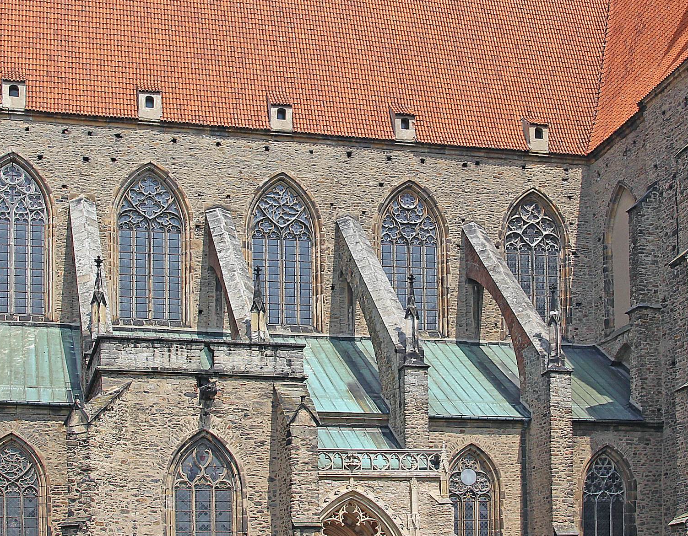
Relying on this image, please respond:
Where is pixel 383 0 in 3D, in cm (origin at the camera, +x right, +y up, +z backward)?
(108, 724, -4417)

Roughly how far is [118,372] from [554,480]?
32.9 ft

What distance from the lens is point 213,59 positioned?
41.2m

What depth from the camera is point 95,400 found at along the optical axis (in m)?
31.6

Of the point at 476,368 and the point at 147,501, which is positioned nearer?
the point at 147,501

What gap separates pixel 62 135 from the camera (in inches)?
1529

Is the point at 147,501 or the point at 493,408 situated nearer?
the point at 147,501

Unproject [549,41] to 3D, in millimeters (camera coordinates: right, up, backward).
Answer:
(5652, 6218, -44825)

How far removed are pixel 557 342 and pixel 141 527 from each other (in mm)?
10473

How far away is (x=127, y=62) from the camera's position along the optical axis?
133 feet

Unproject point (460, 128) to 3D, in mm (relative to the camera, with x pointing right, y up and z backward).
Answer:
(2992, 3596, -42105)

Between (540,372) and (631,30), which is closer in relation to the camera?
(540,372)

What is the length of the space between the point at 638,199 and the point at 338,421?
9.66 m

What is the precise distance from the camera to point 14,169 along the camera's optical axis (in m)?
38.5

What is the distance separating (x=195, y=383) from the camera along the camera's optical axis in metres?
32.4

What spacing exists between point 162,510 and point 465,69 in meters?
16.7

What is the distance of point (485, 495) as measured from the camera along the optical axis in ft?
121

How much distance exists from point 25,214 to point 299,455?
10.4m

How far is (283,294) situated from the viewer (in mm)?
40257

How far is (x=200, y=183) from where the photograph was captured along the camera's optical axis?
39596 millimetres

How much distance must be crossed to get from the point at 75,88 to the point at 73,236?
13.8 ft
